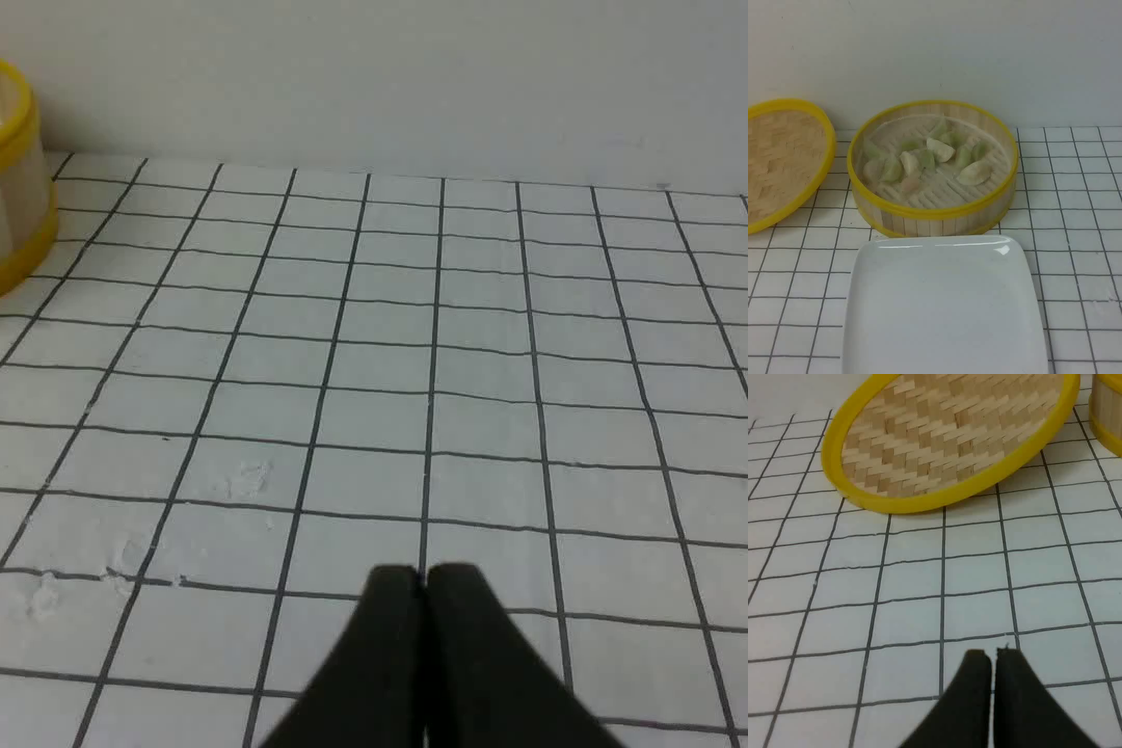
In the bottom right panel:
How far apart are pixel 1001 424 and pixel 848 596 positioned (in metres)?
0.206

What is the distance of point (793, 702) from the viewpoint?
0.276m

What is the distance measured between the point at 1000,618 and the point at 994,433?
0.193 metres

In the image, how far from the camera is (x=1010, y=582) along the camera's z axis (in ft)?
1.051

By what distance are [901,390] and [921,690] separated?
350mm

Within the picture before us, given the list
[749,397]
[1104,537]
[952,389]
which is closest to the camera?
[1104,537]

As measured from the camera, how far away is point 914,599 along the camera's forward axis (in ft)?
1.060

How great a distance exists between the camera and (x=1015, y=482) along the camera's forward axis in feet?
1.357

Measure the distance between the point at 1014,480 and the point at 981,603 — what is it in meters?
0.151

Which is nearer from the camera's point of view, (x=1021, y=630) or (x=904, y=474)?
(x=1021, y=630)

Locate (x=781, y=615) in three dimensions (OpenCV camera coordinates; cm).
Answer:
(-10.4, 3.7, 33.2)

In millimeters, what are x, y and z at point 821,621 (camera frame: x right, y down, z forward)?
(-75, 40, 322)

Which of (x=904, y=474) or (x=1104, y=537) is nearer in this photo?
(x=1104, y=537)

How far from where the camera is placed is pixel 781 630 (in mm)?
321

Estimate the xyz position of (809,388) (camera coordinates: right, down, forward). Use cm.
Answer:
(-14.5, -20.1, 57.2)

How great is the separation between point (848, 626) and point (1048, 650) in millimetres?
131

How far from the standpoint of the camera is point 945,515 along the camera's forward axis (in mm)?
392

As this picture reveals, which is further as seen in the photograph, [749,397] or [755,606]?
[749,397]

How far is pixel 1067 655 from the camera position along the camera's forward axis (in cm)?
26.7

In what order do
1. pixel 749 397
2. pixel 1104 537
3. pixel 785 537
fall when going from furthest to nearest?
pixel 749 397 > pixel 785 537 > pixel 1104 537

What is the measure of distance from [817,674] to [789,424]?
376 mm

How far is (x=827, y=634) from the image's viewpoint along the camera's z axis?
1.023 feet

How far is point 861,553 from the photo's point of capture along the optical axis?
1.213 ft
